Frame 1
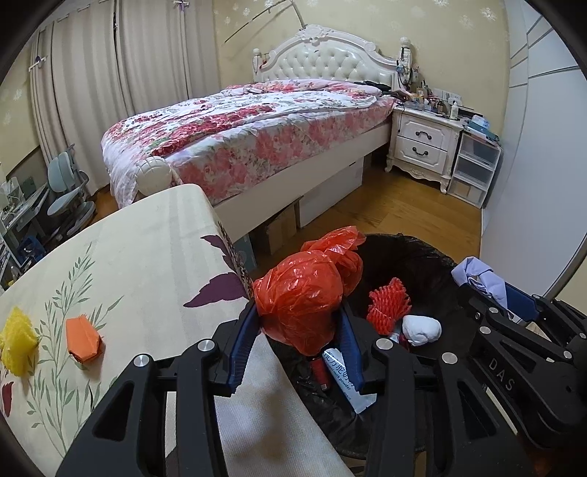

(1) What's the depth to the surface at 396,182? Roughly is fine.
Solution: 154 cm
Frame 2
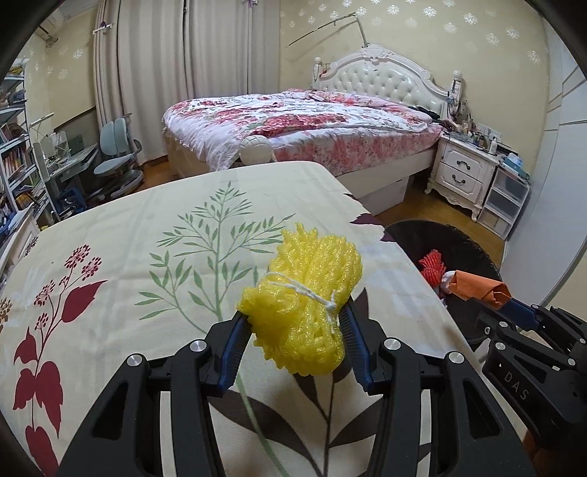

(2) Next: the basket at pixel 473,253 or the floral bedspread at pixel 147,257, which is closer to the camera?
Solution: the floral bedspread
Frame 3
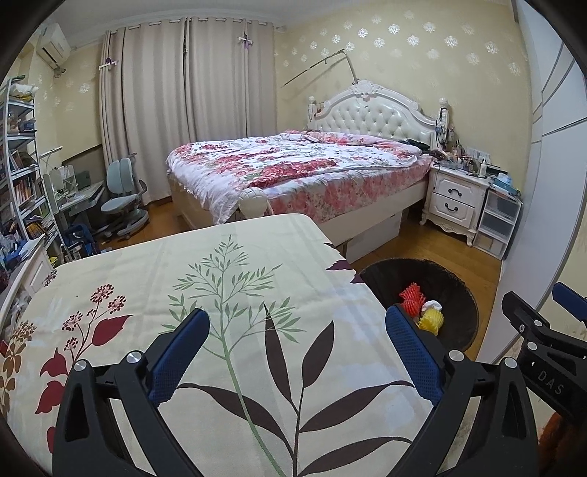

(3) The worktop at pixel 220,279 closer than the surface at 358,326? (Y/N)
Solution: N
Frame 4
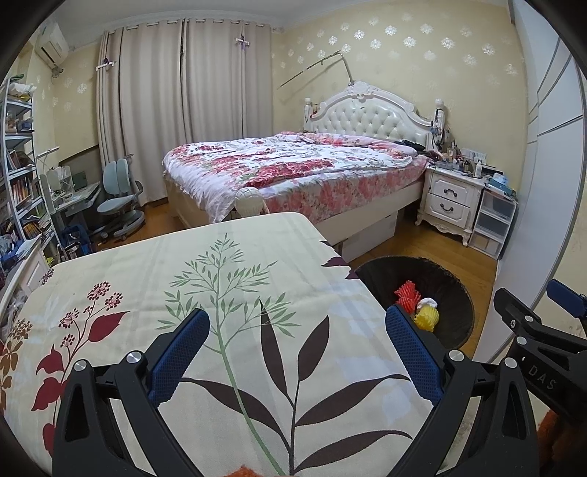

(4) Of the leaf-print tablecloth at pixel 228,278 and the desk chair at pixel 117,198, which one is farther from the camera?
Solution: the desk chair
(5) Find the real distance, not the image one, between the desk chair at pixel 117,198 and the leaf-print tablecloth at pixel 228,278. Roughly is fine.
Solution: 241 cm
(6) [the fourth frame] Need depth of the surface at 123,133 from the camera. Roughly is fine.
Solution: 183 cm
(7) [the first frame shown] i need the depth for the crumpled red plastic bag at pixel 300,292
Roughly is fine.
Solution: 10 cm
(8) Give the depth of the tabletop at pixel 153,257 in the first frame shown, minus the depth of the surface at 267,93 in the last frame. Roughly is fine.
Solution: -264 cm
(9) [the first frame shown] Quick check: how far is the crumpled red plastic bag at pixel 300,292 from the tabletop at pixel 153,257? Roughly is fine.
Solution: 17 cm
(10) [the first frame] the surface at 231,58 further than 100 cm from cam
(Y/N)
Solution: Y
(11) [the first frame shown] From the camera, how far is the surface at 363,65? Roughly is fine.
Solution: 147 cm
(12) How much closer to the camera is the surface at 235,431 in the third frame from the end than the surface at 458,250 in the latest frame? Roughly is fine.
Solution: 138 cm
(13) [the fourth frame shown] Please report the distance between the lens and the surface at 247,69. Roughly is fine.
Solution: 244 cm
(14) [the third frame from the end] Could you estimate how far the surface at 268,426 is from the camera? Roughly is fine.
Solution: 11 cm
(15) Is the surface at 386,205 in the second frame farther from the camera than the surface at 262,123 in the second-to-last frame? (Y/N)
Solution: N
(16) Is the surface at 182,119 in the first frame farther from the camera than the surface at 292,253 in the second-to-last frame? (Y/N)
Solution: Y
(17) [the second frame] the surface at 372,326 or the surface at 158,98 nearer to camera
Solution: the surface at 372,326
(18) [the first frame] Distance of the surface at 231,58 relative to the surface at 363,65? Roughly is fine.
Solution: 201 cm
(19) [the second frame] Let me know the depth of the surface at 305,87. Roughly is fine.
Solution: 264 cm
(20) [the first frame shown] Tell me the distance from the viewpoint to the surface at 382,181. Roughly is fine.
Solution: 155 cm
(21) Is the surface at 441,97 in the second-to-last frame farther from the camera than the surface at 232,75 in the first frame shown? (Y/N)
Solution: N
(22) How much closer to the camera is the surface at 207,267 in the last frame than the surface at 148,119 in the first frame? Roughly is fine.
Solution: 100 cm
